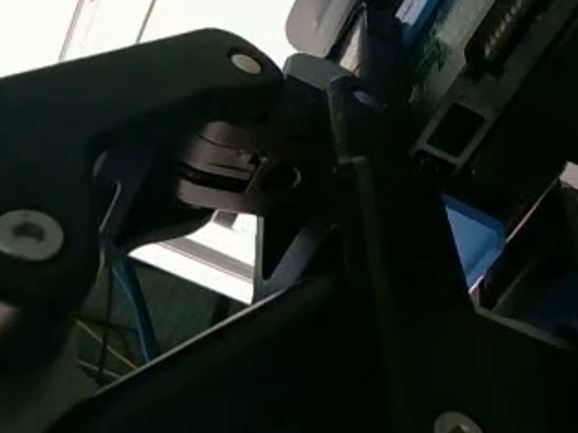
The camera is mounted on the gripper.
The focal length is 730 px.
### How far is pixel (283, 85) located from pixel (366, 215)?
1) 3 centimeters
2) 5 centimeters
1) 3 centimeters

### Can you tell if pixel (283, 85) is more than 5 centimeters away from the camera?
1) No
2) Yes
2) Yes

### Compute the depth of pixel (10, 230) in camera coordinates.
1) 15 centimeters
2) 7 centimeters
2) 7 centimeters

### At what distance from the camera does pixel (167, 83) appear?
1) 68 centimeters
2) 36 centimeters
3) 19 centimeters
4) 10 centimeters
4) 10 centimeters

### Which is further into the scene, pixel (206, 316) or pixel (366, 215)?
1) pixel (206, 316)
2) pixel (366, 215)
1) pixel (206, 316)

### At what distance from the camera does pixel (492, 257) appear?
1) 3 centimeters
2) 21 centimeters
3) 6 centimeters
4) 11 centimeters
4) 11 centimeters

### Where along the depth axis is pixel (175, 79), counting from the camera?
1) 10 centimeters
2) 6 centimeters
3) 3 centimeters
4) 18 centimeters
1) 10 centimeters

